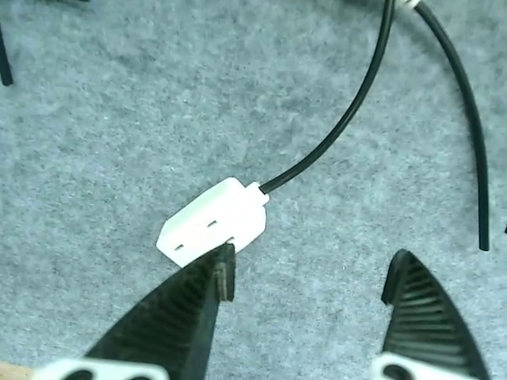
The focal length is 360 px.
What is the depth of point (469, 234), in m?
0.189
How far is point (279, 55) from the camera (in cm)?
15.5
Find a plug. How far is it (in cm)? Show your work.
Position in the image: (227, 214)
Edge pixels: (172, 259), (261, 192)
Span in pixels = √((261 − 172)² + (259 − 192)²) = 111 px
Real span ≈ 5.5 cm
Distance from the camera = focal length × real span / span in pixels = 360 × 5.5 / 111 = 17.8 cm
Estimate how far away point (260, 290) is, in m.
0.206
